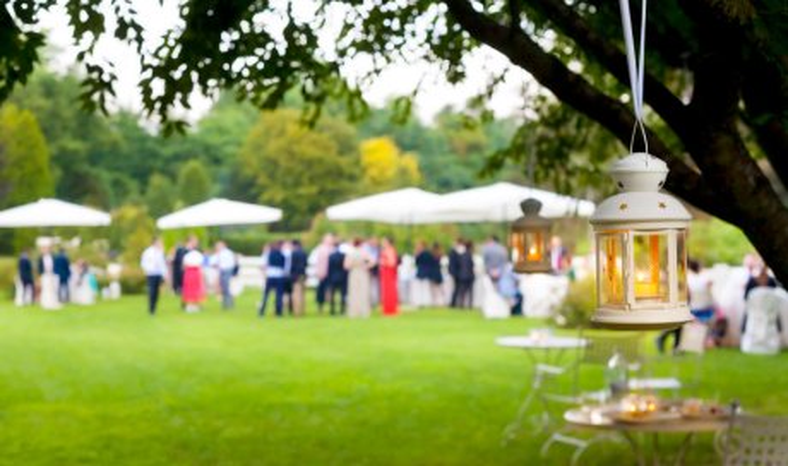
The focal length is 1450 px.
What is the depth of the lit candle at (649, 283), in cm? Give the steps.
Opposite edges: (641, 271), (641, 298)
Physical span: about 8.2 cm
Span in pixels = 298 - 271 = 27 px
Distance from the camera = focal length * physical span / span in pixels = 1450 * 8.2 / 27 = 440.4 cm
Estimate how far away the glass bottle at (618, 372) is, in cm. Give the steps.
Opposite edges: (617, 351), (617, 398)
Physical span: about 36.1 cm
Span in pixels = 398 - 351 = 47 px
Distance from the camera = focal length * physical span / span in pixels = 1450 * 36.1 / 47 = 1113.7 cm
